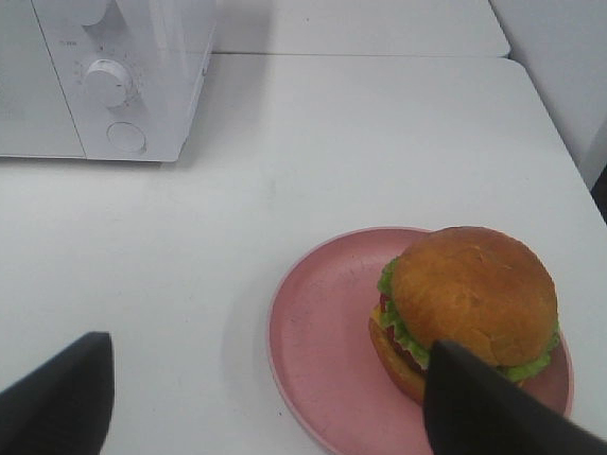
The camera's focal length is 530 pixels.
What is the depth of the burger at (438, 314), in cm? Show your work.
Real span ≈ 11.1 cm
Opposite edges: (369, 326), (556, 295)
Span in pixels = √((556 - 369)² + (326 - 295)²) = 190 px
Depth = focal length · real span / span in pixels = 530 · 11.1 / 190 = 31.0 cm
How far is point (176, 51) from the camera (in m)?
0.509
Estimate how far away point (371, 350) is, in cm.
37.8
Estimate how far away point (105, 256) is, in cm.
47.7
